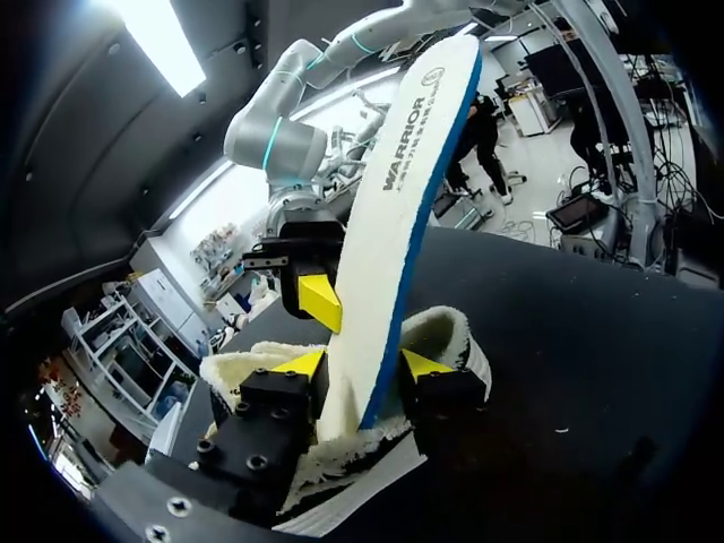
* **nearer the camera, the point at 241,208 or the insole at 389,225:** The insole at 389,225
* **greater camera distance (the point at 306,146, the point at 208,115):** The point at 208,115
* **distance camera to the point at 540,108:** 7 ft
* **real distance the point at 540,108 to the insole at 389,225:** 13 ft
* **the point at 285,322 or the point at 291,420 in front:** The point at 291,420
